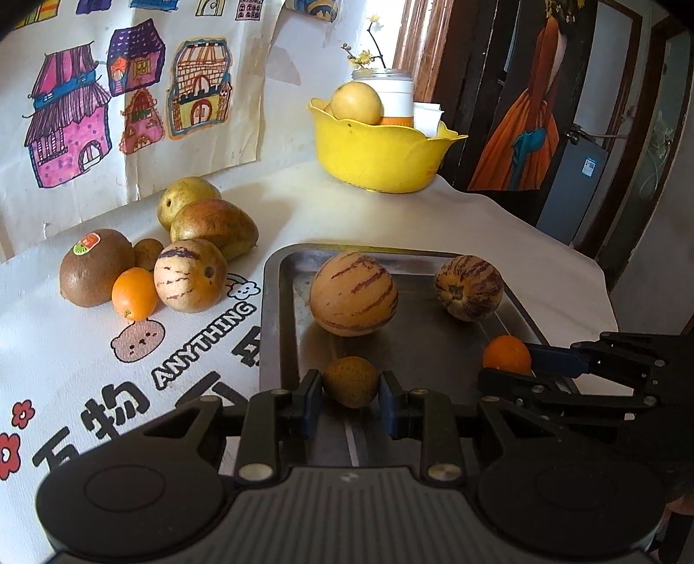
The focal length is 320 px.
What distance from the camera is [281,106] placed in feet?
1.19

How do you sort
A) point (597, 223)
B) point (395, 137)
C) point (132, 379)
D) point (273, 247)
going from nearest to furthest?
point (132, 379), point (273, 247), point (395, 137), point (597, 223)

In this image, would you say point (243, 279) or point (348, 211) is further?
point (348, 211)

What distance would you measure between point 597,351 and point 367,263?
15.8 cm

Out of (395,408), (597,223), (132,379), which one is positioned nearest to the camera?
(395,408)

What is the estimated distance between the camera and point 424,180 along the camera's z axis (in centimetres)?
39.5

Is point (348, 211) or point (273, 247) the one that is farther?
point (348, 211)

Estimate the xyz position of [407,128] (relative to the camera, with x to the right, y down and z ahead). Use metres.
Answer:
(0.061, -0.182, 0.302)

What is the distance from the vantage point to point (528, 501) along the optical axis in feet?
0.14

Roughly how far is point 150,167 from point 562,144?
1421 mm

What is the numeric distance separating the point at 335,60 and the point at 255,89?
0.556ft

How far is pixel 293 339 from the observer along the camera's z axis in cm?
19.3

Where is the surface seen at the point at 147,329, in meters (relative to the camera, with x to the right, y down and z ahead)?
(-0.132, 0.018, 0.179)

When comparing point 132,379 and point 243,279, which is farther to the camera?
point 243,279

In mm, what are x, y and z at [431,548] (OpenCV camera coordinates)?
(12, 38, 37)

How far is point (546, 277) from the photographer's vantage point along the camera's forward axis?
32.5 cm

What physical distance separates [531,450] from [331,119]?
0.36 m

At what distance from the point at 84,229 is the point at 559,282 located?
49.3 centimetres

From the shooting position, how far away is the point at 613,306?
1154mm

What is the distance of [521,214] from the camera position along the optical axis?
3.653 feet

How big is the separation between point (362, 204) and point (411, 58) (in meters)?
0.28

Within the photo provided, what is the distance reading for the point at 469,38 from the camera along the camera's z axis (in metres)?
0.46

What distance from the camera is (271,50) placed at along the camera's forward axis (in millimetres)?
292
